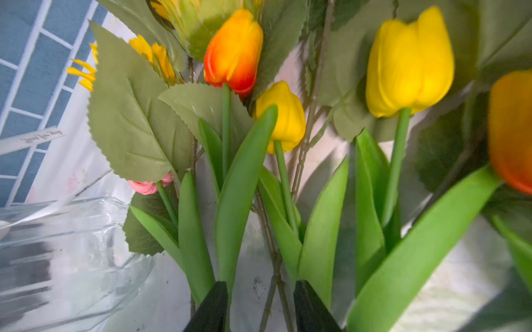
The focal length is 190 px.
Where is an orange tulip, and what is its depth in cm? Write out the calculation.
Location: (235, 45)
Edges: (207, 46), (259, 56)
Size in pixels = √((259 - 207)² + (56 - 46)²) = 53 px
Actual size ≈ 2.9 cm
Distance from the camera = focal length × actual size / size in pixels = 190 × 2.9 / 53 = 10.4 cm
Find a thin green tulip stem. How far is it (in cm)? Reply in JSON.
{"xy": [398, 155], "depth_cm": 9.1}
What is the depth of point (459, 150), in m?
0.09
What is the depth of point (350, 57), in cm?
10.7
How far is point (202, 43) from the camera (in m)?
0.12
